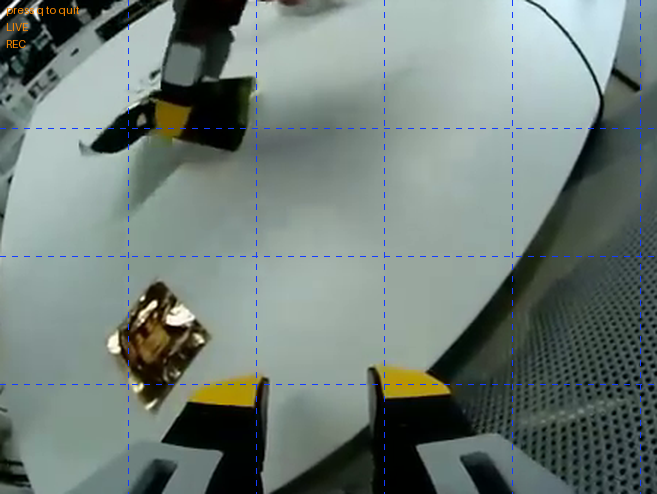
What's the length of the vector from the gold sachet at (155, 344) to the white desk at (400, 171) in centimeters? 18.3
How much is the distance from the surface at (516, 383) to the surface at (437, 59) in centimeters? 26.2
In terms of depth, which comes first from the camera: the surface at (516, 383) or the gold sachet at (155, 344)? surface at (516, 383)
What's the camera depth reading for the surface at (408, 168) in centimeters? 18.3
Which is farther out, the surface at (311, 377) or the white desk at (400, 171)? white desk at (400, 171)
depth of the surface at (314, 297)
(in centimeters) 15.8
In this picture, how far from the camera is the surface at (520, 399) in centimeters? 11.6
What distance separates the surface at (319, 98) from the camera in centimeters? 23.0
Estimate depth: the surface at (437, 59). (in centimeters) 23.3
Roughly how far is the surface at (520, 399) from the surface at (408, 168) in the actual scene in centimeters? 14.6
